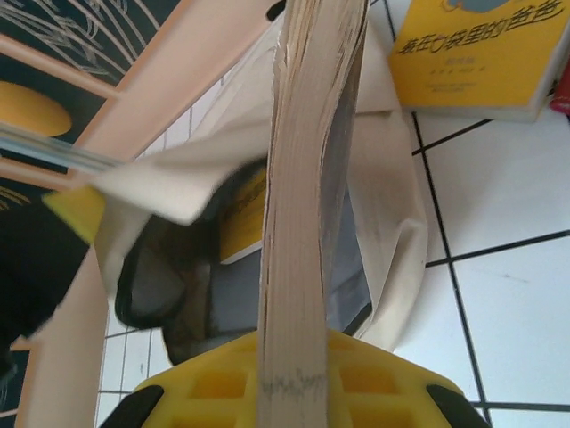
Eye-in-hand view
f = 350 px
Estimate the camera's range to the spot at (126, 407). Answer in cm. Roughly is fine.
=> 6 centimeters
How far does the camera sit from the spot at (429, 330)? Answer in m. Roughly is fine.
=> 0.27 meters
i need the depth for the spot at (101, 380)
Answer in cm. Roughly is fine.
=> 69 centimeters
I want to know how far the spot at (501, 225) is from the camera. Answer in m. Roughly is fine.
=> 0.25 meters
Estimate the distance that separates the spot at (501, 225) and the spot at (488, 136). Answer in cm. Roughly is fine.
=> 7 centimeters
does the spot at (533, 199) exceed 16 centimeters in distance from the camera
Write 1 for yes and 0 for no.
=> 1
